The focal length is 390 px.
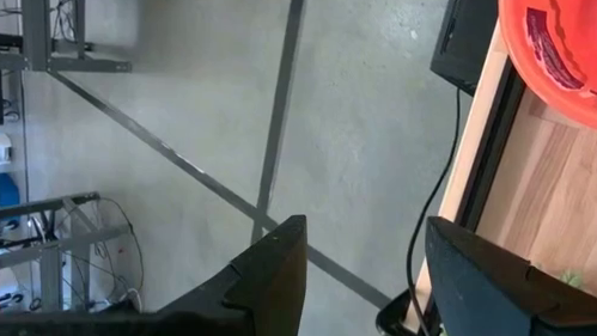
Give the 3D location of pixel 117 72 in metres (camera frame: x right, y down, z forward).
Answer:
(-1.158, -0.618, 2.591)

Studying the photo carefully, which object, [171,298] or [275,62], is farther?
[171,298]

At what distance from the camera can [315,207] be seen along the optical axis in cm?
168.5

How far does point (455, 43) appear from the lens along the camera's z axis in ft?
2.29

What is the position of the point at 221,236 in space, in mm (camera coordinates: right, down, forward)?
(-423, 382, 2221)

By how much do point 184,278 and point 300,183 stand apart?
1.32 meters

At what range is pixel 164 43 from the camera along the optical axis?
229.4 cm

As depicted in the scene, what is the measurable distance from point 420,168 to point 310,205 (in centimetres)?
56.0

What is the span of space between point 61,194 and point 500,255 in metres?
4.43

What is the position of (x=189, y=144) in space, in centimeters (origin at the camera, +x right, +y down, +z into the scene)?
(-61.9, -13.8, 228.6)

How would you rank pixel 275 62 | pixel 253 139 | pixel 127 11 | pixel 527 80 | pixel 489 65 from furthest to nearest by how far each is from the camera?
pixel 127 11 > pixel 253 139 > pixel 275 62 > pixel 489 65 > pixel 527 80

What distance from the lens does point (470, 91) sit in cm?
72.0

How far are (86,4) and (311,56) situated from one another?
209.3 centimetres

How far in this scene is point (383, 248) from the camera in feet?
4.81

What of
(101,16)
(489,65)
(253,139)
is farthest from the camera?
(101,16)

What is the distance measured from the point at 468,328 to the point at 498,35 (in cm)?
33.9

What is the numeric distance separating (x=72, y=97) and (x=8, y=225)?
1436 mm

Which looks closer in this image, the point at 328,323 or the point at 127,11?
the point at 328,323

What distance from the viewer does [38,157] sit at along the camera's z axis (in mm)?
4167

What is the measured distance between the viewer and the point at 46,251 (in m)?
2.91

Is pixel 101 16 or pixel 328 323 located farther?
pixel 101 16

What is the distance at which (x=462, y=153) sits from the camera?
14.75 inches

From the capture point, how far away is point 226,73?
196.2 centimetres
